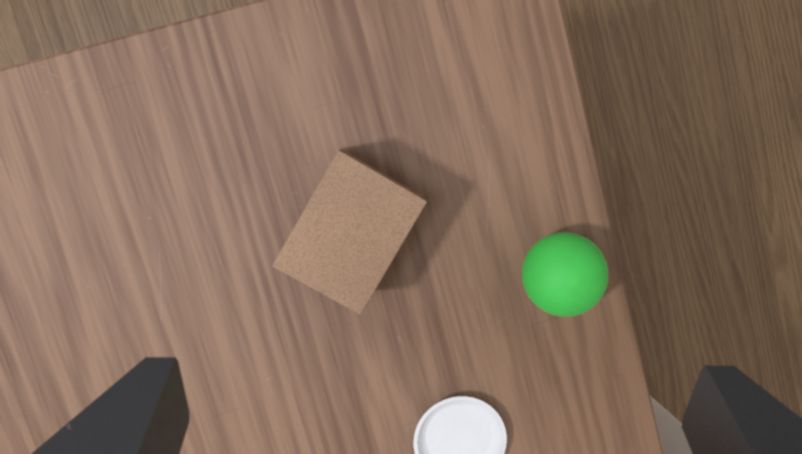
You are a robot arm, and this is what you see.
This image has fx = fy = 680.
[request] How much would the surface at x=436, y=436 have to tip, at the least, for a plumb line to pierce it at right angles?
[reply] ~0 degrees
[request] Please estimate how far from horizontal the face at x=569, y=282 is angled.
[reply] ~10 degrees
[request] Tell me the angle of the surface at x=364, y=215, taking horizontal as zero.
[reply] ~0 degrees
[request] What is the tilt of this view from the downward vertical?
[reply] ~8 degrees
